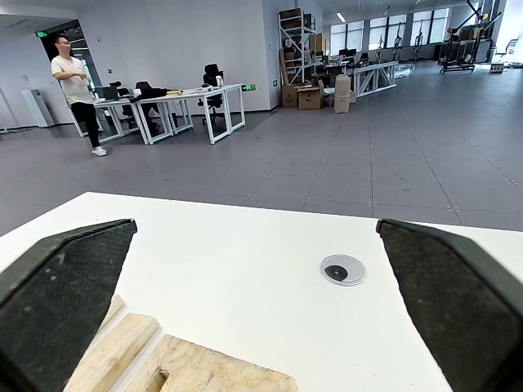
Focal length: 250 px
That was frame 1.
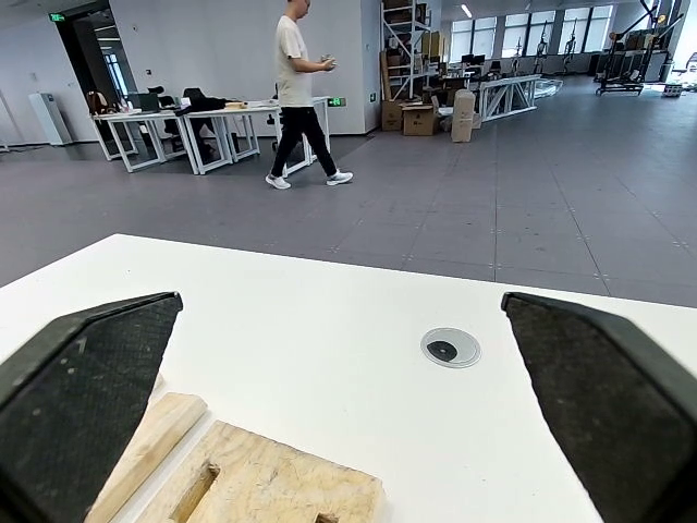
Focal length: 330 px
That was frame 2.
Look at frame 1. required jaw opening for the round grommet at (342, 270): 2 inches
